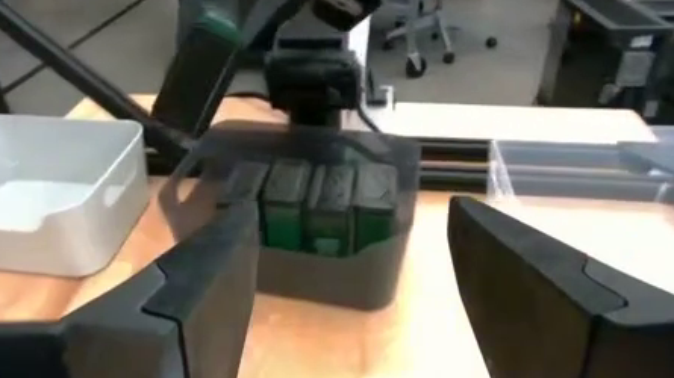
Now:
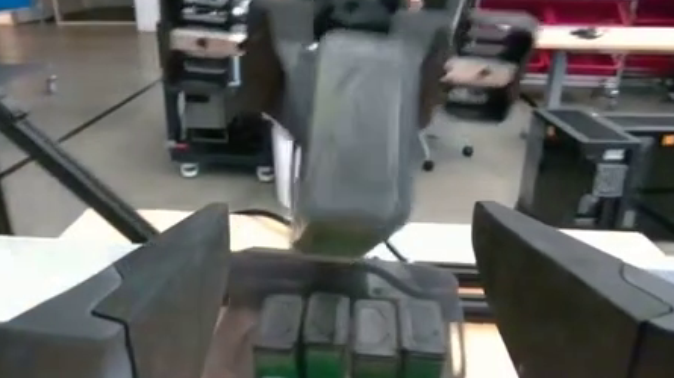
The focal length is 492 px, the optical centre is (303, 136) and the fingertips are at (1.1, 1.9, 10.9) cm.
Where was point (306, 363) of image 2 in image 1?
[267, 218]
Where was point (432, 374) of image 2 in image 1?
[380, 226]
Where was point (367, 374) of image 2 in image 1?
[322, 227]
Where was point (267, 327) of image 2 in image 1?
[231, 188]
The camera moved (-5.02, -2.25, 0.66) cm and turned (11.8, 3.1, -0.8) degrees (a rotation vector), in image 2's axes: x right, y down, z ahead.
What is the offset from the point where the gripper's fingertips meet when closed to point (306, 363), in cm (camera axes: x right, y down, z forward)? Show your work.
Same point in image 1: (267, 218)
Lens distortion: small
Corrected for the turn = (267, 218) rotated by (-11.8, -3.1, 0.8) degrees = (235, 328)
Shift in x = 235 - 306 = -71 px
Pixels from centre = 235 - 303 = -68 px
Depth = (focal length × move right - pixels from centre × move ahead) / shift = (492 × (-5.02) - (-68) × 0.66) / (-71) = (-2469.84 - (-44.88)) / (-71) = -2424.96 / (-71) = 34.2 cm
Right of the camera = (x - centre x) × depth / focal length = (306 - 303) × 34.2 / 492 = 0.2 cm
Down from the camera = (y - centre y) × depth / focal length = (363 - 136) × 34.2 / 492 = 15.8 cm
Offset = (right, down, depth) - fingertips = (0.2, 15.8, 34.2) - (1.1, 1.9, 10.9) = (-0.9, 13.9, 23.3) cm
If I closed now, would that point be between the fingertips? no
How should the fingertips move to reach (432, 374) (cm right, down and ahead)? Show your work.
Same point in image 1: (380, 226)
Lens distortion: small
Corrected for the turn = (380, 226) rotated by (-11.8, -3.1, 0.8) degrees = (355, 336)
Shift in x = 355 - 432 = -77 px
Pixels from centre = 355 - 303 = 52 px
Depth = (focal length × move right - pixels from centre × move ahead) / shift = (492 × (-5.02) - 52 × 0.66) / (-77) = (-2469.84 - 34.32) / (-77) = -2504.16 / (-77) = 32.5 cm
Right of the camera ≈ 8.6 cm
Down from the camera ≈ 15.9 cm
Offset = (right, down, depth) - fingertips = (8.6, 15.9, 32.5) - (1.1, 1.9, 10.9) = (7.5, 14.0, 21.6) cm
If I closed now, would that point be between the fingertips? no
